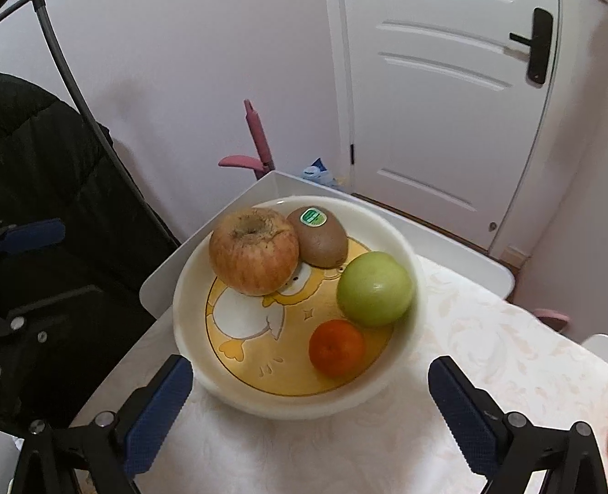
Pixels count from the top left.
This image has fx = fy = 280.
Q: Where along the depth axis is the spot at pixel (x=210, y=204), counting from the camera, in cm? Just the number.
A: 82.9
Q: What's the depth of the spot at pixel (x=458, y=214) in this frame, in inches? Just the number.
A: 44.4
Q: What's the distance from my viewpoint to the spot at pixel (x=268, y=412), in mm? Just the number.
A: 149
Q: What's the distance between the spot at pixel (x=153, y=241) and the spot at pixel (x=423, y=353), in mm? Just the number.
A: 502
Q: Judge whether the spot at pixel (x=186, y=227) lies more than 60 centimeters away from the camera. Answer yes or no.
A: yes
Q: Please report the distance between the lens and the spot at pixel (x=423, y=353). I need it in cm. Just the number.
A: 19.3
